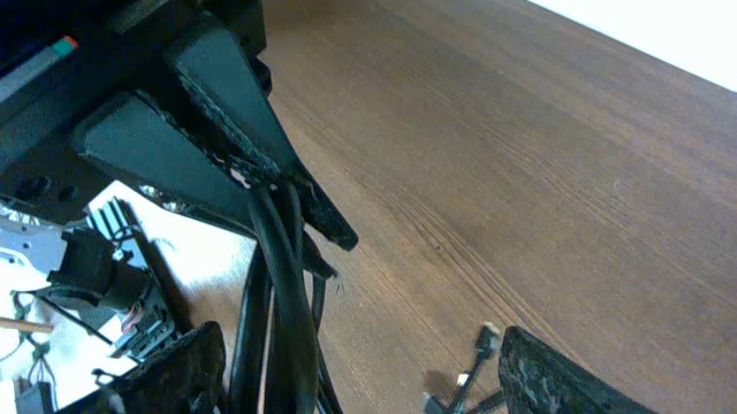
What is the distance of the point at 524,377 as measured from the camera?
0.265 feet

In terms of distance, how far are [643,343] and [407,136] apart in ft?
1.257

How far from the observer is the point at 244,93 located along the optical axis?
0.109 m

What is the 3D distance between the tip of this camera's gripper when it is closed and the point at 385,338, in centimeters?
38.0

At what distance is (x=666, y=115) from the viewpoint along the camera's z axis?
1.581 feet

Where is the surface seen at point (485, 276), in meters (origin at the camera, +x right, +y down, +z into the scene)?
(0.146, 0.085, 0.454)

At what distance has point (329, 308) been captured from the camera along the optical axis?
48.6 centimetres

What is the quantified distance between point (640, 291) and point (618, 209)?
0.099m

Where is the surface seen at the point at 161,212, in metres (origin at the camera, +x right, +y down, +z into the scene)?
(-0.342, 0.009, 0.625)

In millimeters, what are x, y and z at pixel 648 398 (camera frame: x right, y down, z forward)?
(280, 190, 366)

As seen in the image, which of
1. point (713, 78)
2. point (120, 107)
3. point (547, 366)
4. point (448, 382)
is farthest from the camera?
point (713, 78)

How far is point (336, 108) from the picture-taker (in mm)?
628

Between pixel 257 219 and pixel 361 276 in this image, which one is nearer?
pixel 257 219

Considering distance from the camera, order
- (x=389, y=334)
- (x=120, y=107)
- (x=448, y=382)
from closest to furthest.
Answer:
(x=120, y=107) < (x=448, y=382) < (x=389, y=334)

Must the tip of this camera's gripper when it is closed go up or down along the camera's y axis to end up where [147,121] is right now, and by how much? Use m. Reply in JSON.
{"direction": "up", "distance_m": 0.057}

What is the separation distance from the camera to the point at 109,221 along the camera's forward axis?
2.030 feet

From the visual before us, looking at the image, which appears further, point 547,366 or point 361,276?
point 361,276

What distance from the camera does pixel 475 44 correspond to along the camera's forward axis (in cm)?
61.3

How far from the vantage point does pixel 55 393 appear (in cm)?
52.9

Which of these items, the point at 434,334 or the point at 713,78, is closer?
the point at 434,334

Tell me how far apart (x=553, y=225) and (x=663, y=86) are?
256 millimetres

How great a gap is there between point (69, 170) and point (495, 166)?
48.7 centimetres

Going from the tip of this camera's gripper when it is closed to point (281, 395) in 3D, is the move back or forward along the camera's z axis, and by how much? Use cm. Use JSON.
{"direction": "back", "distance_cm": 1.9}

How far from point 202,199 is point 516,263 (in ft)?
1.383

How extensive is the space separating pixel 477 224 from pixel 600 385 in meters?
0.432

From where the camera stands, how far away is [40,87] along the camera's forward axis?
0.301 feet

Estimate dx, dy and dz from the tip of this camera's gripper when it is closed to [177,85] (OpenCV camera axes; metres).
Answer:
(-0.054, -0.070, 0.014)
